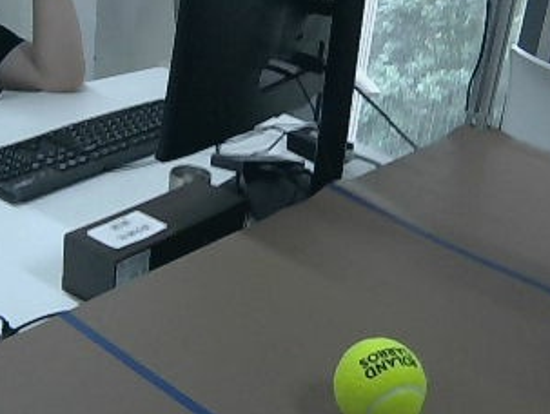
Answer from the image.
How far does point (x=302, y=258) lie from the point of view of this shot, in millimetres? 964 mm
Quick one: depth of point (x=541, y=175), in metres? 1.413 m
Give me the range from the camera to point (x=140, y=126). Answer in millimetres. 1406 mm
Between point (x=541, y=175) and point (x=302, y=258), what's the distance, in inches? 24.5 in
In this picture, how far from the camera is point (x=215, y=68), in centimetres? 95.4 cm
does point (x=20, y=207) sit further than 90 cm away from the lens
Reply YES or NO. YES
